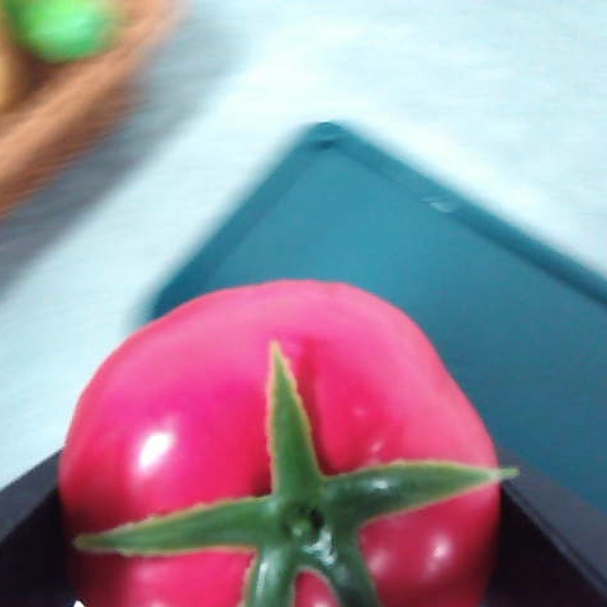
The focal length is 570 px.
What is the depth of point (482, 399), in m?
0.26
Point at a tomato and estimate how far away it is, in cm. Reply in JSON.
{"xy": [174, 436], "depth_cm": 7.9}
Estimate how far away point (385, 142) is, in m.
0.31
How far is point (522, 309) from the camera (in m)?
0.27
